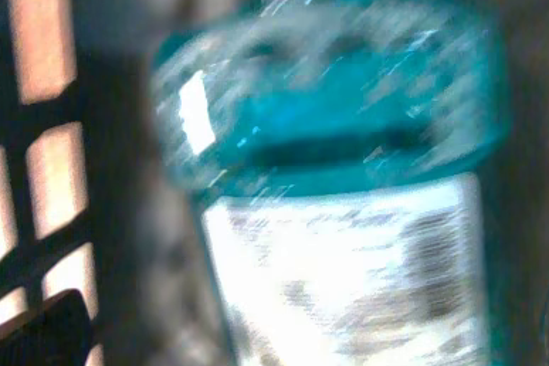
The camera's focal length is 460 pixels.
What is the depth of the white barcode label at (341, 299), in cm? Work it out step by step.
Real size ≈ 6.2 cm
Opposite edges: (227, 311), (484, 286)
Apparent size = √((484 − 227)² + (311 − 286)²) = 258 px
Depth = focal length × real size / apparent size = 460 × 6.2 / 258 = 11.1 cm
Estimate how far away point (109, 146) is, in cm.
13.1
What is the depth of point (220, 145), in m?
0.108
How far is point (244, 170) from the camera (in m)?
0.105
